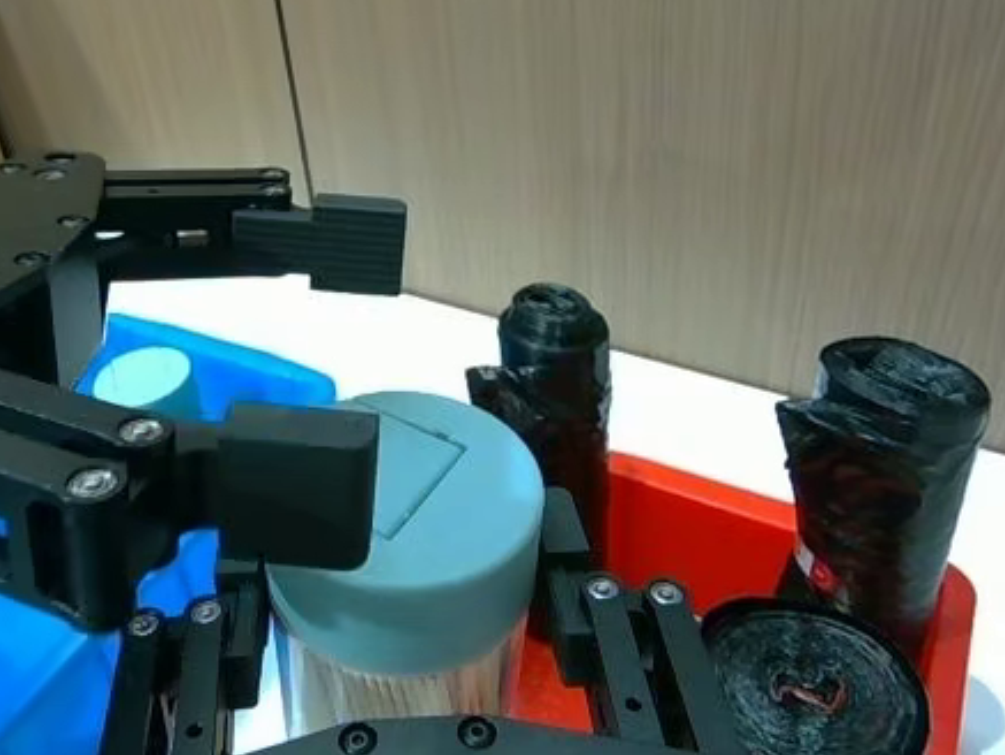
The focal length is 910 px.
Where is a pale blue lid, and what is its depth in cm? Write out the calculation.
Pixel: (440, 592)
Edge pixels: (363, 671), (475, 409)
Apparent size = √((475 - 363)² + (671 - 409)²) = 285 px
Actual size ≈ 4.4 cm
Depth = focal length × actual size / apparent size = 910 × 4.4 / 285 = 14.0 cm
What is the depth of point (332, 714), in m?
0.14
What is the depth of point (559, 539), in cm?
14.5
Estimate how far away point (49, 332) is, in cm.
13.6
